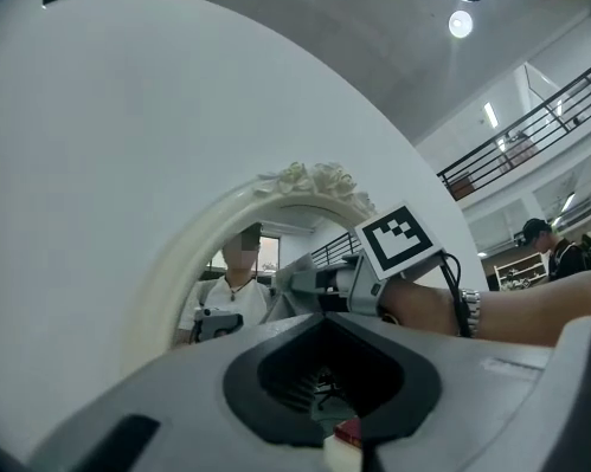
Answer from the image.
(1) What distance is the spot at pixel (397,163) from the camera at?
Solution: approx. 66.8 cm
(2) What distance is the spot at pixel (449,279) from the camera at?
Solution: approx. 13.9 cm
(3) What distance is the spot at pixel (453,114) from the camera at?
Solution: approx. 257.0 cm
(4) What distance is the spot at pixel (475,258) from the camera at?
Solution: approx. 94.8 cm
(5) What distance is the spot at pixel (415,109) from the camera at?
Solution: approx. 289.8 cm
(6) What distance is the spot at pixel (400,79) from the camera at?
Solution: approx. 254.6 cm
